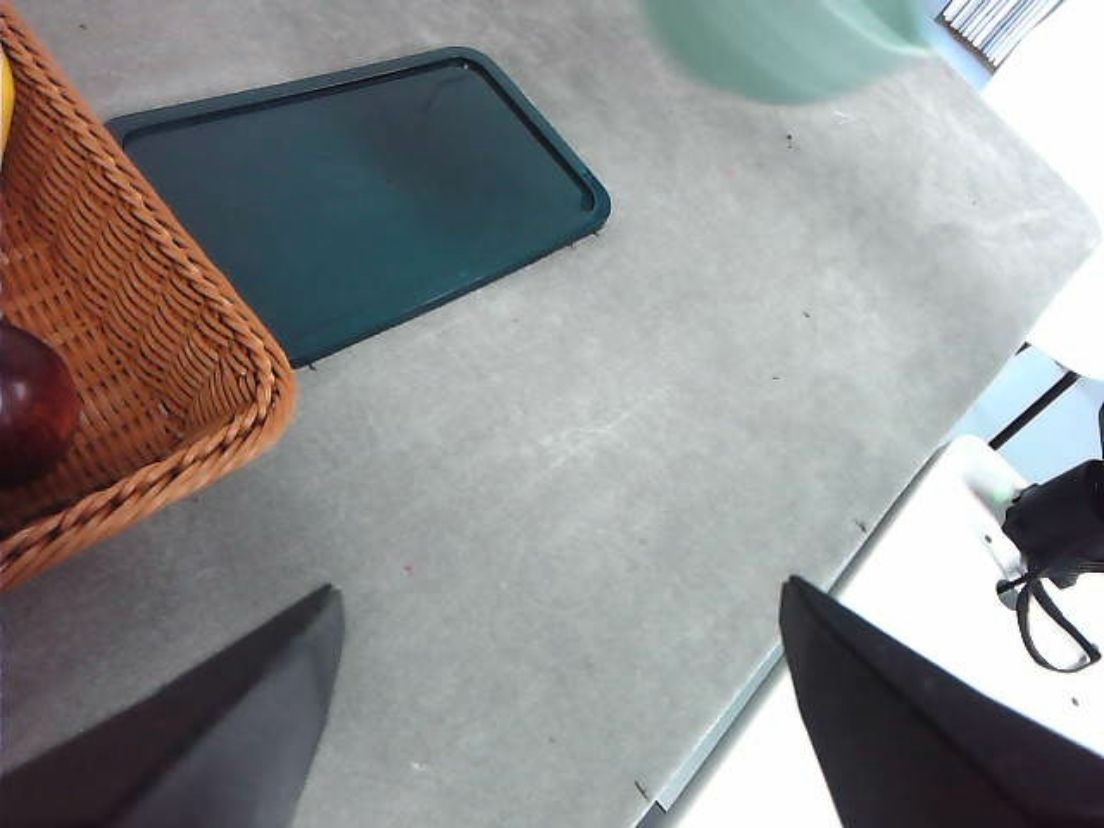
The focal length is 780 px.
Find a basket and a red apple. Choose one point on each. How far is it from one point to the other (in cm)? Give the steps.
Basket: pixel (185, 383), depth ≈ 32.4 cm
Red apple: pixel (40, 406), depth ≈ 26.8 cm
Difference in the image plane ≈ 2.5 cm
Depth difference = 32.4 − 26.8 = 5.6 cm
Straight-line distance = √(difference in the image plane² + depth difference²) = √(2.5² + 5.6²) = 6.1 cm
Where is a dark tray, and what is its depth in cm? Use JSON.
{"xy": [357, 197], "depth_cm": 43.9}
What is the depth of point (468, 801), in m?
0.32
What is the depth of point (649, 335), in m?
0.48
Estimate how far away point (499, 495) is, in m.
0.39
